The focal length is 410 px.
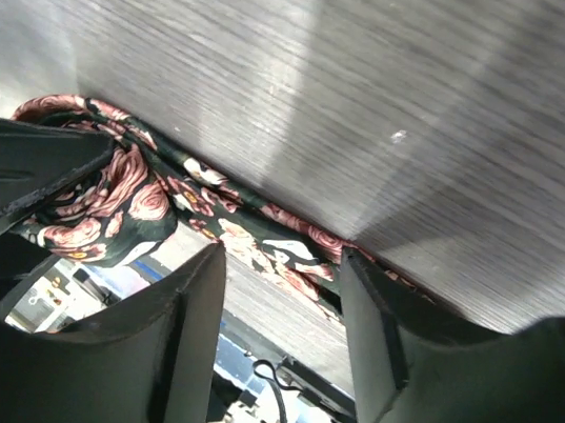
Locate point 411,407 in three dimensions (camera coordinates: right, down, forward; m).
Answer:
(0.021, 0.031, 0.065)

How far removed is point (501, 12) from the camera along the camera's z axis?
0.209 ft

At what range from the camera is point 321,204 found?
139 millimetres

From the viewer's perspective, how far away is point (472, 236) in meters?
0.108

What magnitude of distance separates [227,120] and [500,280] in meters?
0.094

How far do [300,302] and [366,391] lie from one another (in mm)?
130

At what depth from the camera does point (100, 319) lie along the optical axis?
7.8cm

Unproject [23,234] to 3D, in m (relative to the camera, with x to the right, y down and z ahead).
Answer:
(-0.108, 0.009, 0.173)

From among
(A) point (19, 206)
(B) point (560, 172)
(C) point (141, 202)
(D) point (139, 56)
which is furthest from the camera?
(C) point (141, 202)

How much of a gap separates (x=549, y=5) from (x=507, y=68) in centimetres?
1.2

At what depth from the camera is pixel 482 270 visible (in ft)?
0.382

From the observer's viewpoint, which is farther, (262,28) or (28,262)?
(28,262)

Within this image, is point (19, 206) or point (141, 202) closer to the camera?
point (19, 206)

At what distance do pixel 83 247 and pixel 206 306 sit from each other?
0.087 metres

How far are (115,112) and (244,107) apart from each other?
7.5cm

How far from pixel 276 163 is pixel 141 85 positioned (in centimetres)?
5.8

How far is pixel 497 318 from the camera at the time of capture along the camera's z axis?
0.427ft

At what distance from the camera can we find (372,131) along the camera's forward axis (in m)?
0.100

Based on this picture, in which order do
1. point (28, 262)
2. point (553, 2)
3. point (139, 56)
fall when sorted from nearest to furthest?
point (553, 2), point (139, 56), point (28, 262)

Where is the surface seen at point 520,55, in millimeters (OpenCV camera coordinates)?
(40, -26, 67)

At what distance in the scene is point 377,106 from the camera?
93 millimetres

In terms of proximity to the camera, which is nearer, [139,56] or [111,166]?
[139,56]

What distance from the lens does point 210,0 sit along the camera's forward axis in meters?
0.097
